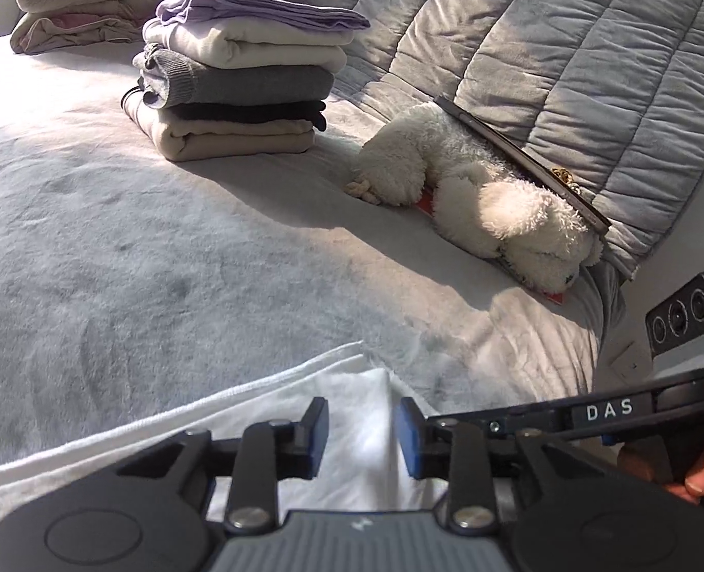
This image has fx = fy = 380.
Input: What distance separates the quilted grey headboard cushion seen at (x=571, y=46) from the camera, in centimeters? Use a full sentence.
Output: From the lens, the quilted grey headboard cushion seen at (x=571, y=46) is about 43.9 cm away.
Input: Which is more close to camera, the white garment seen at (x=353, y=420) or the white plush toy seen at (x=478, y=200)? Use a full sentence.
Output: The white garment seen at (x=353, y=420) and the white plush toy seen at (x=478, y=200) differ in depth, and the closer of them is the white garment.
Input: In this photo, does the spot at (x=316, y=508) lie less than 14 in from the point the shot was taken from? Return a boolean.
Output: true
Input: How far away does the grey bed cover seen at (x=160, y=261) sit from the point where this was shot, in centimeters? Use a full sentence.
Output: The grey bed cover seen at (x=160, y=261) has a depth from the camera of 22.6 cm.
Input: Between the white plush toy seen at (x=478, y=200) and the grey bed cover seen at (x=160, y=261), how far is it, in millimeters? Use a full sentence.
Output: In the real scene, the grey bed cover seen at (x=160, y=261) and the white plush toy seen at (x=478, y=200) are separated by 294 mm, point to point.
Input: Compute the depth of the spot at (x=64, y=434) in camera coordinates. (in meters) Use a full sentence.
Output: From where the picture was taken, the spot at (x=64, y=434) is about 0.124 m away.
